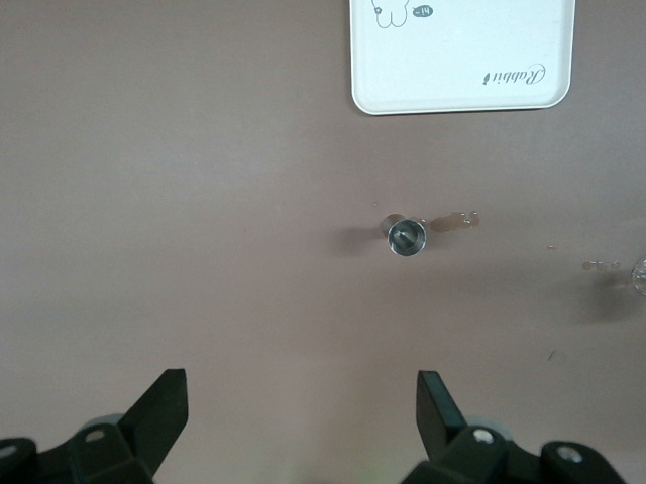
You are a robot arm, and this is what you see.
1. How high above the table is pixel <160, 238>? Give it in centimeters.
0.0
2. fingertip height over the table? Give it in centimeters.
45.2
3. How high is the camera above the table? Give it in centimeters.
60.3
